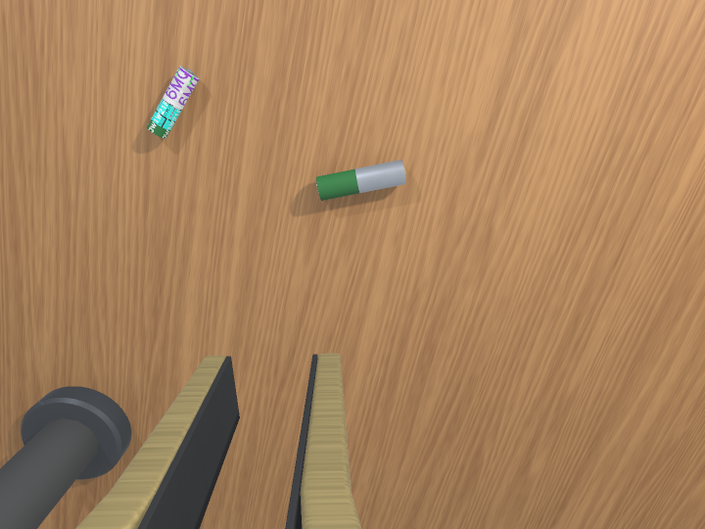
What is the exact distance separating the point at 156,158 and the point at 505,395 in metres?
0.358

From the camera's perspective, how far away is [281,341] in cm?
36.1

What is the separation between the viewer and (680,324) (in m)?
0.355

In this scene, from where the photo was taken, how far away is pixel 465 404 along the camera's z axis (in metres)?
0.380

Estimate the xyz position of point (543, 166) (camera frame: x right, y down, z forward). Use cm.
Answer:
(14.6, -7.5, 31.5)

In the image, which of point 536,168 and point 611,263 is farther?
point 611,263

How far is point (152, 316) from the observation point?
35.4cm

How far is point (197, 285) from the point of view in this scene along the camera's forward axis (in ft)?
1.132

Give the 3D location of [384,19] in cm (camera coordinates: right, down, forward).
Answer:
(2.2, -17.0, 28.5)

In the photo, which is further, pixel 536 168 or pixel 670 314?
pixel 670 314

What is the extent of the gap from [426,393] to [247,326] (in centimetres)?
17.2

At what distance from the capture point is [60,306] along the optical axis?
1.152 feet

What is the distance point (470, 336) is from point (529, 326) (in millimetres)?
51

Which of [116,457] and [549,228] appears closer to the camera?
[549,228]

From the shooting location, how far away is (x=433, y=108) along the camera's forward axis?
30.2cm

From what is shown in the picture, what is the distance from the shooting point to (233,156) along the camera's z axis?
31.3cm

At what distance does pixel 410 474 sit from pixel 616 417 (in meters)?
0.200
